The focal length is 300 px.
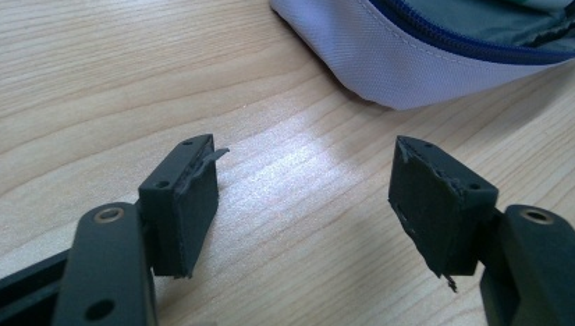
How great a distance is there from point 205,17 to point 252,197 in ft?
0.304

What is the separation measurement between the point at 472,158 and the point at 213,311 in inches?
5.07

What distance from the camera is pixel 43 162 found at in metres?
0.098

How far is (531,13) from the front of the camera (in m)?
0.197

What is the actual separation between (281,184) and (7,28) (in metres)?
0.124

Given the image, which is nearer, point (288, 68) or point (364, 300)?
point (364, 300)

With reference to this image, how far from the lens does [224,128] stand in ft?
0.390

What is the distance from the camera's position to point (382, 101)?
13.1cm

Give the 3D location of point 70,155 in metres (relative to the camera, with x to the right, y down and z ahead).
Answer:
(-0.074, -0.003, 0.101)

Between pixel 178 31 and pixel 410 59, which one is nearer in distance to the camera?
pixel 410 59

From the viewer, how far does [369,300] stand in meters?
0.102

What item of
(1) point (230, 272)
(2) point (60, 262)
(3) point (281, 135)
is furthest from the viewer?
(3) point (281, 135)

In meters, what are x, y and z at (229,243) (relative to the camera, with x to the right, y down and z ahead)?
(-0.019, 0.027, 0.100)

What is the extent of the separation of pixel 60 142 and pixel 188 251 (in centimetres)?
6.9

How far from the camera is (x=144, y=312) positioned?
45 millimetres

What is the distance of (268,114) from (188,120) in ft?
0.105

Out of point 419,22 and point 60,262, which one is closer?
point 60,262

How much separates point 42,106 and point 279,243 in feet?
0.319

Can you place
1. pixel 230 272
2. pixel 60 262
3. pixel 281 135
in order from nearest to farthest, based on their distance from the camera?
pixel 60 262
pixel 230 272
pixel 281 135

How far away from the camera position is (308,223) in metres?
0.109

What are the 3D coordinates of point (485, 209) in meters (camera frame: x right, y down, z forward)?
(0.045, 0.011, 0.069)

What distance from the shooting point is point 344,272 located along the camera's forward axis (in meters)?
0.104

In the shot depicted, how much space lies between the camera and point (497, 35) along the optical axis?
17.8cm
